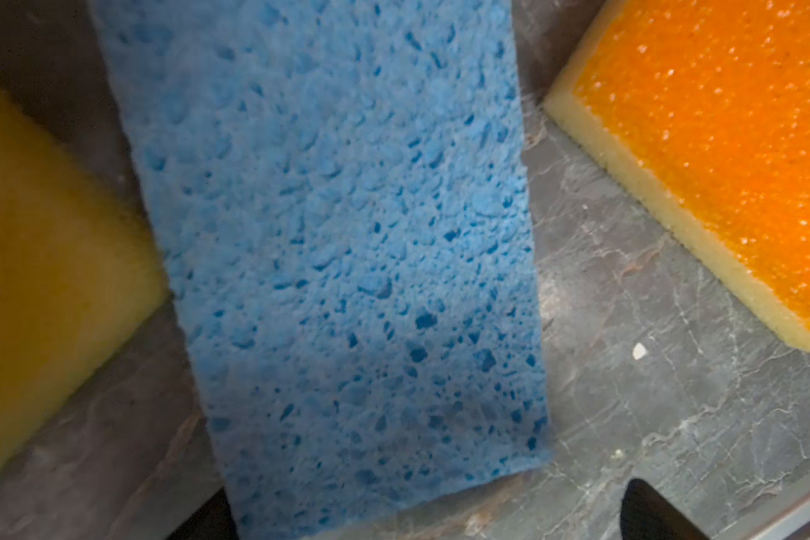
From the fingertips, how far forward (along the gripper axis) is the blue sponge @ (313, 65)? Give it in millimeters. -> About 21mm.
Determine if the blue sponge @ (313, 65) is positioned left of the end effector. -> yes
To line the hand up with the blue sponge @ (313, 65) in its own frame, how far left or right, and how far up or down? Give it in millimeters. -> Move the gripper 22mm left and 87mm up.
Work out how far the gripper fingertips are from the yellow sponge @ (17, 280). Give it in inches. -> Something like 3.4in.
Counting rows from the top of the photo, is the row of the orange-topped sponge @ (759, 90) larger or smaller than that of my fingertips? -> The row number is smaller for the orange-topped sponge @ (759, 90).
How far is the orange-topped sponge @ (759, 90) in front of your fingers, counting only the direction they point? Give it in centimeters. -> It's 3.7cm.
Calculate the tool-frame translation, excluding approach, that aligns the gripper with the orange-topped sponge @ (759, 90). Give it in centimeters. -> Move 7.4cm right and 8.2cm up.
